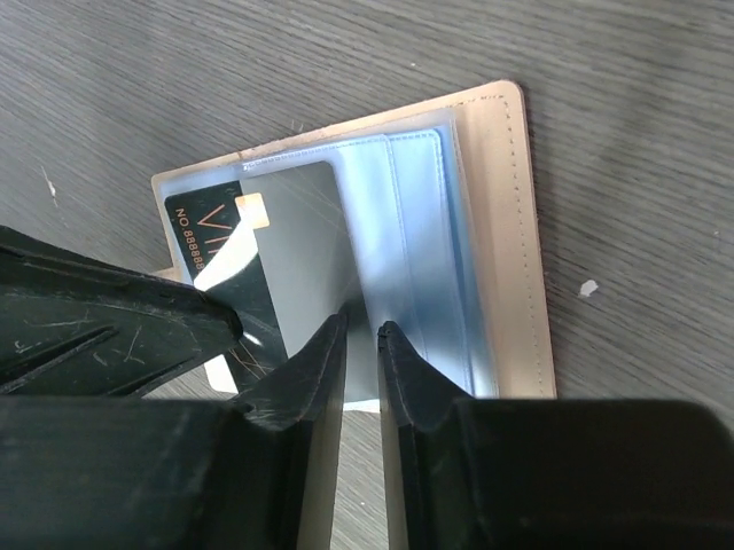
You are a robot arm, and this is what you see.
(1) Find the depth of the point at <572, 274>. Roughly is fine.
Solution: 5 inches
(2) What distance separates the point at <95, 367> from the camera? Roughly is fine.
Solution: 5 inches
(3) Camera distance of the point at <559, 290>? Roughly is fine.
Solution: 5 inches
